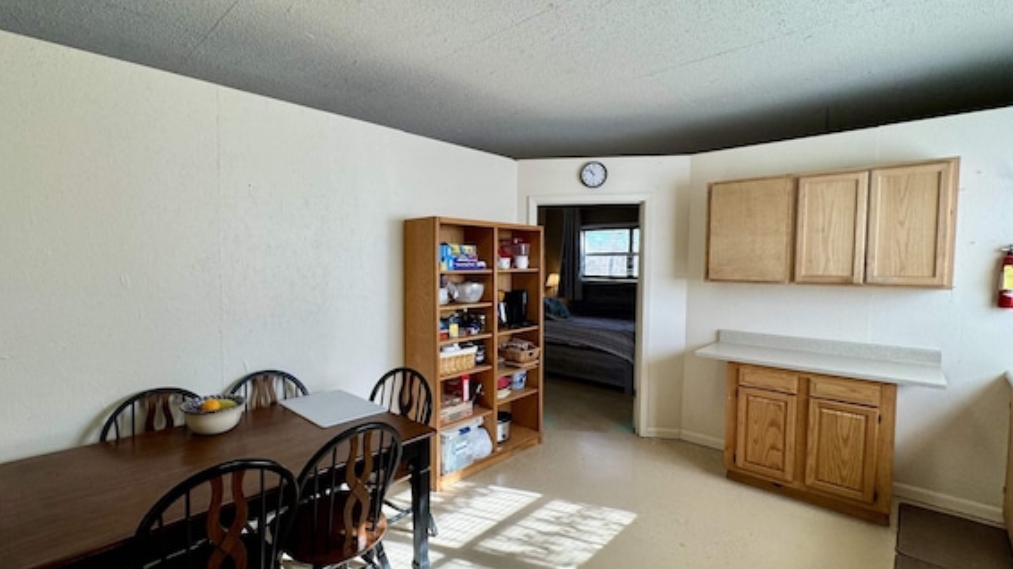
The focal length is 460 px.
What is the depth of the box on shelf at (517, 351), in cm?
373.6
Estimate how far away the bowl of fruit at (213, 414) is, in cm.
208.2
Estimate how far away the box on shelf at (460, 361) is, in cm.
321.5
